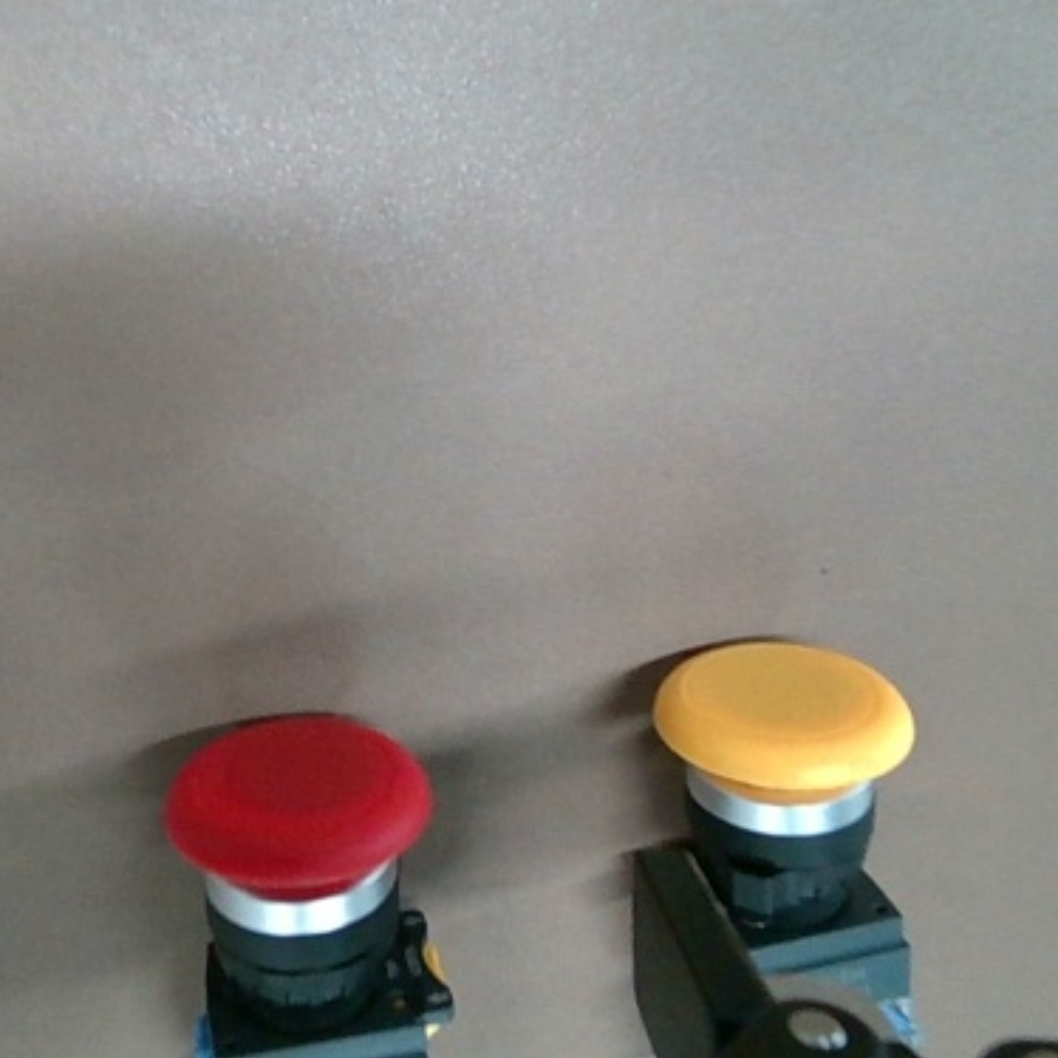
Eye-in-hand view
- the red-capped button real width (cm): 4
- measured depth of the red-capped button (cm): 16
